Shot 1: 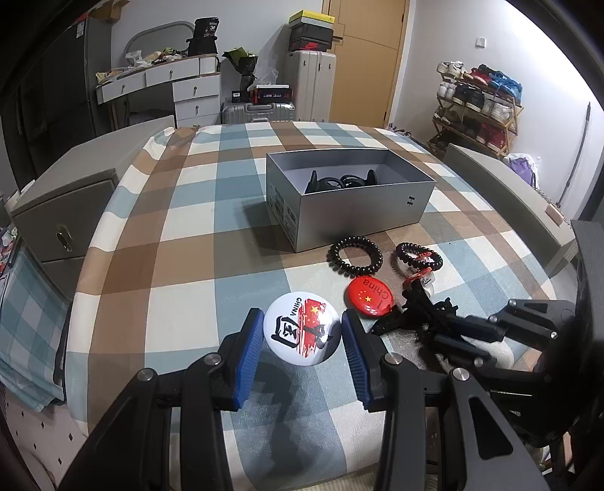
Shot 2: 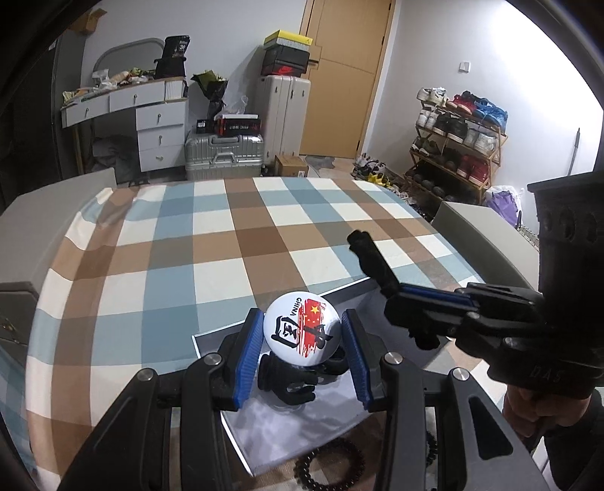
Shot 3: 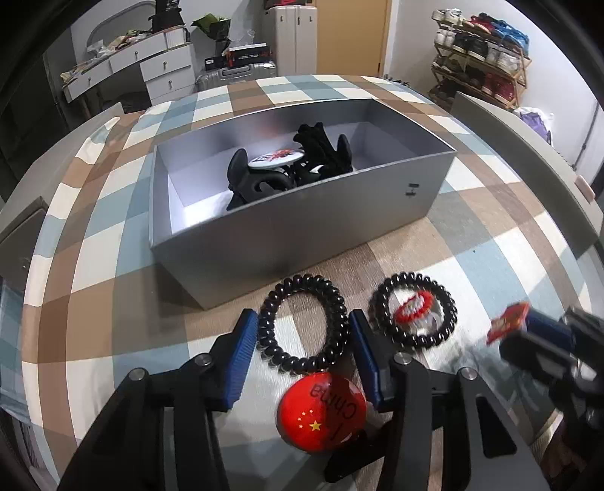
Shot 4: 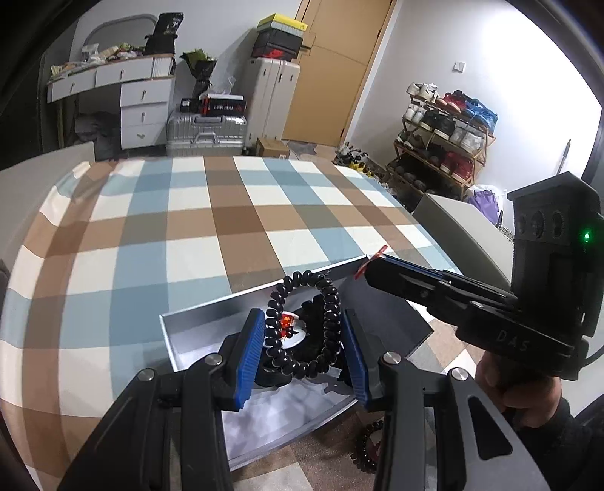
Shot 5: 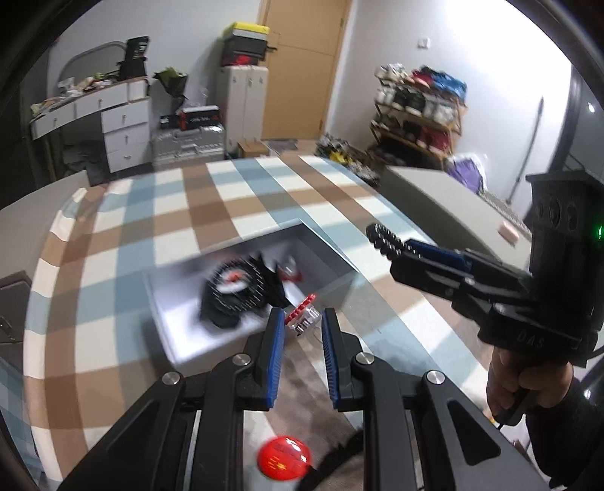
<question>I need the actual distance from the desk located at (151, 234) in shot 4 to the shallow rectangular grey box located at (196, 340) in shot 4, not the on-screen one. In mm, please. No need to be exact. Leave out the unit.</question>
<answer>162</answer>
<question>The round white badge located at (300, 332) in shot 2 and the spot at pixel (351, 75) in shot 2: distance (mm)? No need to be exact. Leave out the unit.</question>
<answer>2443</answer>
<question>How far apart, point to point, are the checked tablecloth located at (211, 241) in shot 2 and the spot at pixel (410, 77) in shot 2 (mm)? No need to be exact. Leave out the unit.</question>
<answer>2325</answer>
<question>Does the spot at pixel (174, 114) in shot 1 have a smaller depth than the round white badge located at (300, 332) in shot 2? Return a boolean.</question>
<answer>False</answer>
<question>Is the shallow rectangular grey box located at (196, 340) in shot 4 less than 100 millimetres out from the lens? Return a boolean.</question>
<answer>False</answer>
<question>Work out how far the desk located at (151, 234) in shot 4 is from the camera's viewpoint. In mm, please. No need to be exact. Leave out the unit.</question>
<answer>241</answer>
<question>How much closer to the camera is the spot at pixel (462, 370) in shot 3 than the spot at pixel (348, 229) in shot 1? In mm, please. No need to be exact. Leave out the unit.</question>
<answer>168</answer>
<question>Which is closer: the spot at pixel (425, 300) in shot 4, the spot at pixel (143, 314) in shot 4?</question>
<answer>spot at pixel (425, 300) in shot 4</answer>
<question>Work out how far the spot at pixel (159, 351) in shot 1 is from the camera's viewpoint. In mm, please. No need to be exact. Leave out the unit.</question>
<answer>142</answer>
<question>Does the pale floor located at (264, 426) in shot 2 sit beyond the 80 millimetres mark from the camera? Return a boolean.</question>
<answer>True</answer>
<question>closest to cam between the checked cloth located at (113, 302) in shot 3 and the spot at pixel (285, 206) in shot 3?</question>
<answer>spot at pixel (285, 206) in shot 3</answer>
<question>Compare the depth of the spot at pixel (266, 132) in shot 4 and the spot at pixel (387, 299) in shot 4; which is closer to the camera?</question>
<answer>spot at pixel (387, 299) in shot 4</answer>
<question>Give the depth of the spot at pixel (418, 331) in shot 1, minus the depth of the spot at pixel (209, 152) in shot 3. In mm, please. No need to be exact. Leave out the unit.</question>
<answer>28</answer>
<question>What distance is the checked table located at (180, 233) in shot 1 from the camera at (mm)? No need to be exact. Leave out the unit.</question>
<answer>231</answer>
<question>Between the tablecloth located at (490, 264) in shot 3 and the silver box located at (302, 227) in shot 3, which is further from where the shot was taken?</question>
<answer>tablecloth</answer>
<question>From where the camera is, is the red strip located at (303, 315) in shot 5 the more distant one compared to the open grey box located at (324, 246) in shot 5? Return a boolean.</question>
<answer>False</answer>
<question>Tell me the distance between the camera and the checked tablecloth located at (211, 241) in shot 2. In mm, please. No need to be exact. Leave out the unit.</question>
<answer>307</answer>
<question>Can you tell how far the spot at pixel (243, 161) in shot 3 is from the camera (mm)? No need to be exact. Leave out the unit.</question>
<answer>144</answer>
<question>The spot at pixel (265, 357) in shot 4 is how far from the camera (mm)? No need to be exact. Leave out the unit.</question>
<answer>119</answer>
